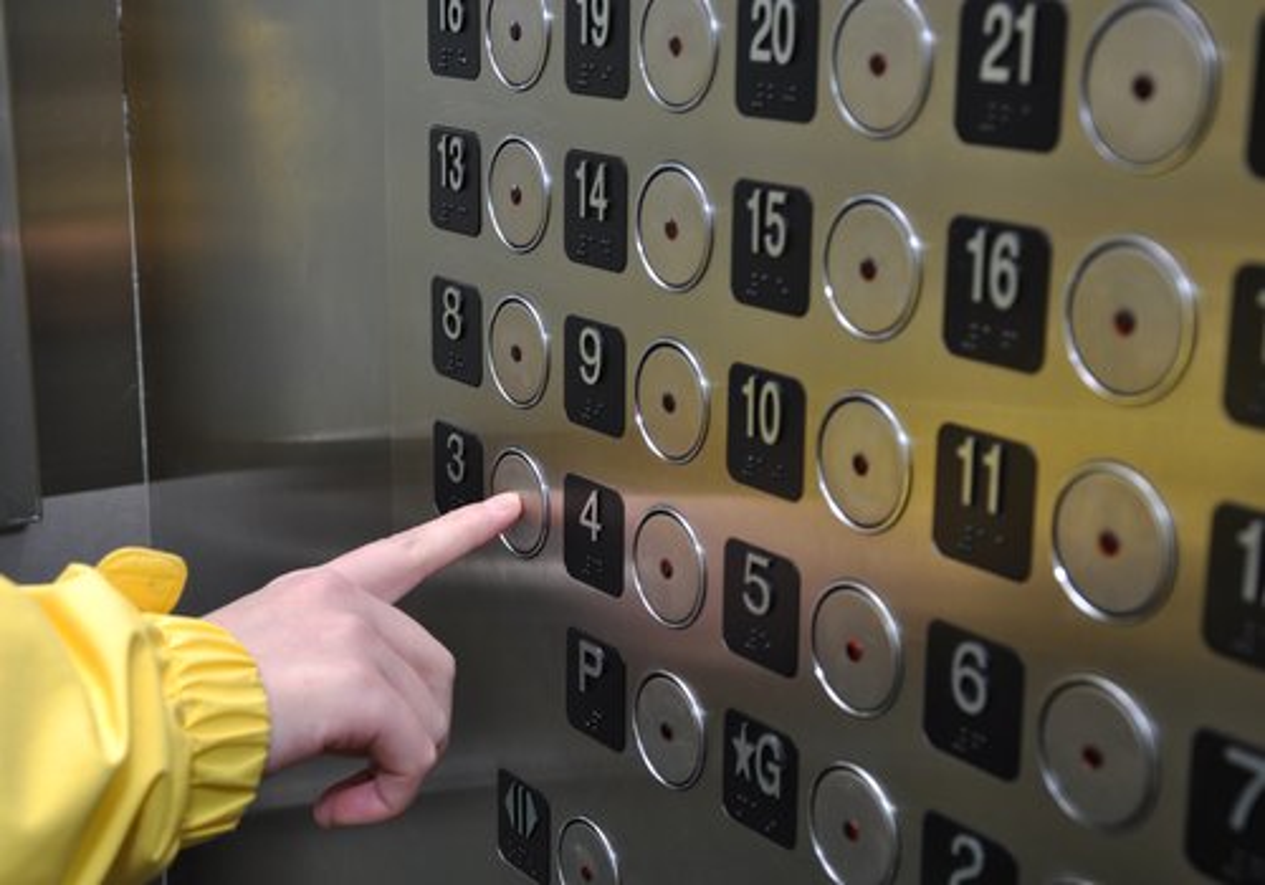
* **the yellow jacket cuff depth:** 29.4 inches.
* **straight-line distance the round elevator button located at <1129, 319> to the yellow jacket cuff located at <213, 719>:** 10.0 inches.
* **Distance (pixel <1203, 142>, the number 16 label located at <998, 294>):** 2.7 inches.
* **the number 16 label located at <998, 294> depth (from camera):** 26.9 inches.
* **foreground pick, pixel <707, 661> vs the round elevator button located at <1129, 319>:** The round elevator button located at <1129, 319>.
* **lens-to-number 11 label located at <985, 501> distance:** 27.4 inches.
